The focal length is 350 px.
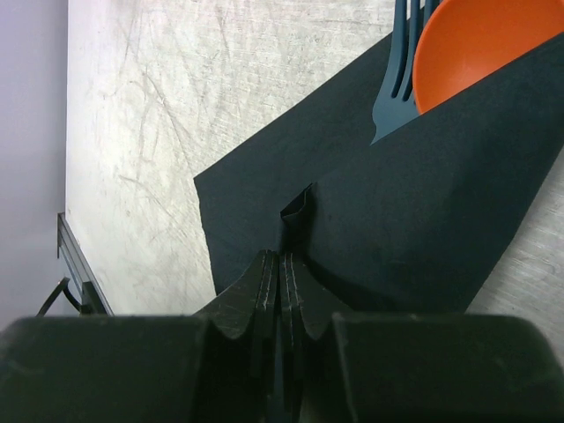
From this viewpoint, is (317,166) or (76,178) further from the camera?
(76,178)

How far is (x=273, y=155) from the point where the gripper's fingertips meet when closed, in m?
0.05

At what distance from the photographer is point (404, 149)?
0.12m

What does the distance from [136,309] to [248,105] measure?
0.25m

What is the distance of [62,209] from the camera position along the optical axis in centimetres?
60.2

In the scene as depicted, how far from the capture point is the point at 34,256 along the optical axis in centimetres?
60.6

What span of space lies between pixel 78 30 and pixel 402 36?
46.6 centimetres

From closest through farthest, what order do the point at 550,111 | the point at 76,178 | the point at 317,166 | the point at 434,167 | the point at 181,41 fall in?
the point at 550,111 → the point at 434,167 → the point at 317,166 → the point at 181,41 → the point at 76,178

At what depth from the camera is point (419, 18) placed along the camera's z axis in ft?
0.36

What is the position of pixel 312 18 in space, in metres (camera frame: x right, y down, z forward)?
(0.014, -0.082, 0.146)

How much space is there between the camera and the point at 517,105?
0.09 meters

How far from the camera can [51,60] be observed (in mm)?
506

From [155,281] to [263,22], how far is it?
222 mm

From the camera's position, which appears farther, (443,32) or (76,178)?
(76,178)

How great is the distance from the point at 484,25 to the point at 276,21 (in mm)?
99

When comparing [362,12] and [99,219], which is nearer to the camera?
[362,12]

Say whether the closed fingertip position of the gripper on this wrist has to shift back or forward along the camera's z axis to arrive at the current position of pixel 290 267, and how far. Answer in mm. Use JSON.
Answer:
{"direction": "back", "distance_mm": 32}

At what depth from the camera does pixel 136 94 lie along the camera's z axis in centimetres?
30.3

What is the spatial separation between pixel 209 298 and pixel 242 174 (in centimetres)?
9.0

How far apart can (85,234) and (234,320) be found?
481mm

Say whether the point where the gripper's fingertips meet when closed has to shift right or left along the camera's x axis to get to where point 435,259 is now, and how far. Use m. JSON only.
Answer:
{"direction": "right", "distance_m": 0.054}

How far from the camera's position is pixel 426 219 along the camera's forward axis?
0.375ft

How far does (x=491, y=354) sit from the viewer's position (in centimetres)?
3.0

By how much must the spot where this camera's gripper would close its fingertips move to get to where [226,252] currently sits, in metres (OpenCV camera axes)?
(-0.029, 0.006, 0.057)

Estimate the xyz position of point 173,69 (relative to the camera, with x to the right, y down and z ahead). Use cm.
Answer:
(-7.7, -10.1, 24.7)

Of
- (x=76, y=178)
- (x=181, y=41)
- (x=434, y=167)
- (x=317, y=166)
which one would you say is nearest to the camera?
(x=434, y=167)

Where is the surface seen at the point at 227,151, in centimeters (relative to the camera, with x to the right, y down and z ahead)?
(-3.0, -3.4, 20.1)
